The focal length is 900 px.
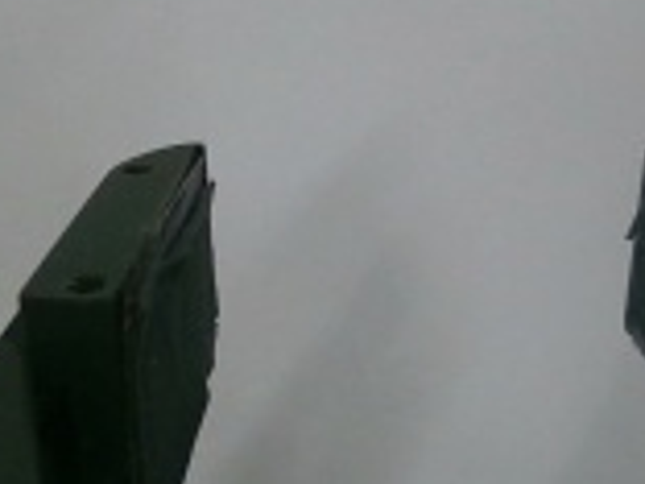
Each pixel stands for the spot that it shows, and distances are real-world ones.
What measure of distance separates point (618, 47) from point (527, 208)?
46mm

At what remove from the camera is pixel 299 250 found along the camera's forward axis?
167 millimetres

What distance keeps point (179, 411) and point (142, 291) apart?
0.02 m

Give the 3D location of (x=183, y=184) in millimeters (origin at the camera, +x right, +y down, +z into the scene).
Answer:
(-15, -7, 102)

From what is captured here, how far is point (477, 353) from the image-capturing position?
163 millimetres

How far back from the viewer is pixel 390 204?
0.17 metres

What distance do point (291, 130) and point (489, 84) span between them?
0.141ft

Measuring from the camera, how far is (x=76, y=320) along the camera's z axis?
0.08 metres

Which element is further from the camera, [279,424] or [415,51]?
[415,51]

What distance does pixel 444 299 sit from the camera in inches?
6.54

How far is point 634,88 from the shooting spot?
18.8 cm

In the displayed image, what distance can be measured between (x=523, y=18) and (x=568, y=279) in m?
0.06

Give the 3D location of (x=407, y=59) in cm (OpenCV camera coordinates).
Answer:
(1.8, -3.8, 18.4)

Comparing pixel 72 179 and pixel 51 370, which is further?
pixel 72 179

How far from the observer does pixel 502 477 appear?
0.15m

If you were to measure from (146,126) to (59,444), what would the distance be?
0.10 m

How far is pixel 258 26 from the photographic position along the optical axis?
0.601ft

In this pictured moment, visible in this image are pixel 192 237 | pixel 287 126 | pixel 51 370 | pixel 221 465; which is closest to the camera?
pixel 51 370

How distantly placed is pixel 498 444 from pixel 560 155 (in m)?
0.06

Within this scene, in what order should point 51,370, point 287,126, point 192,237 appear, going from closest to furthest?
point 51,370 → point 192,237 → point 287,126

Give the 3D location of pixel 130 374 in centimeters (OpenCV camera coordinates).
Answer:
(-1.7, 1.2, 8.0)

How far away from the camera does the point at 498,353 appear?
16.3cm

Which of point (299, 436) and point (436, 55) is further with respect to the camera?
point (436, 55)
